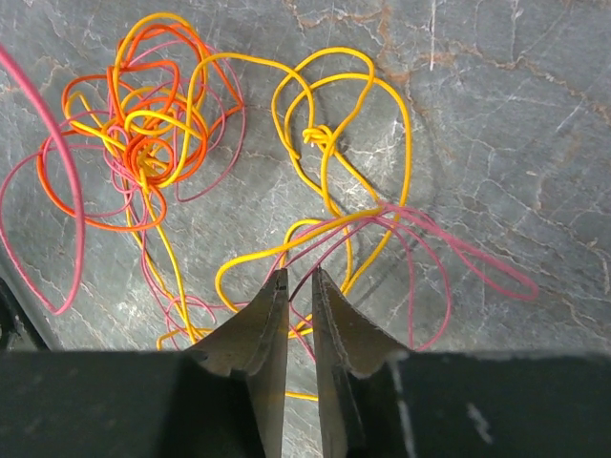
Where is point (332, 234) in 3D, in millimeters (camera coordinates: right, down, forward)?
(12, 2, 183)

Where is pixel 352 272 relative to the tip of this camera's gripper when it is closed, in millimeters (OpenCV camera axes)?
(23, 1, 31)

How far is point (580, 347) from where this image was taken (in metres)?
0.140

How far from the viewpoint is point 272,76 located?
0.622ft

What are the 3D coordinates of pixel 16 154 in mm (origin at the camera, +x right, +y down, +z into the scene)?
(-223, -58, 314)

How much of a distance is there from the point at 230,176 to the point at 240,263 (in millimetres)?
45

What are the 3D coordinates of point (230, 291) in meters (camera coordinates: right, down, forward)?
(-0.040, 0.033, 0.218)

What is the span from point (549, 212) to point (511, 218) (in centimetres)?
1.2

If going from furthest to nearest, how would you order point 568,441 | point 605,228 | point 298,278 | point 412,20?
point 298,278 → point 412,20 → point 605,228 → point 568,441

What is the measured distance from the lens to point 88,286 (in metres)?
0.286

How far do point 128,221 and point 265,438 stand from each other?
21.1cm

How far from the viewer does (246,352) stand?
0.251ft

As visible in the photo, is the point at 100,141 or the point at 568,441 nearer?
the point at 568,441

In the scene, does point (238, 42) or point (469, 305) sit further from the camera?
point (238, 42)

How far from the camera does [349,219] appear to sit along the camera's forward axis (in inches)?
6.92

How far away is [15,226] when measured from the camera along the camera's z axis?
0.329 metres

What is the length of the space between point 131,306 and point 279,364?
19.4 centimetres

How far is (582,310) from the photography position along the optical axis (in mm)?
138

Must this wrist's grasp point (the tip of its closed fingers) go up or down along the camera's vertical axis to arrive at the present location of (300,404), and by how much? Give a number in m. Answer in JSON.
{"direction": "down", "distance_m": 0.069}

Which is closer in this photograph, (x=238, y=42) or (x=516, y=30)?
(x=516, y=30)

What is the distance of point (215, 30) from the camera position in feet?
0.665

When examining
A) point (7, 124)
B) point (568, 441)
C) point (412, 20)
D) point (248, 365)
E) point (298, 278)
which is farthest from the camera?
point (7, 124)

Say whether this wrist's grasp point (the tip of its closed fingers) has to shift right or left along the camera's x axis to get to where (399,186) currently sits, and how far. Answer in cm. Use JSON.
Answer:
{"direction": "right", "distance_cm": 4.0}

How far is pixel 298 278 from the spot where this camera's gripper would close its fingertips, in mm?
46

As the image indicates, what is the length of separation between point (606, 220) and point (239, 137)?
0.154 meters

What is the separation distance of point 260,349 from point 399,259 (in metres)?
0.103

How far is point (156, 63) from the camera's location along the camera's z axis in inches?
8.44
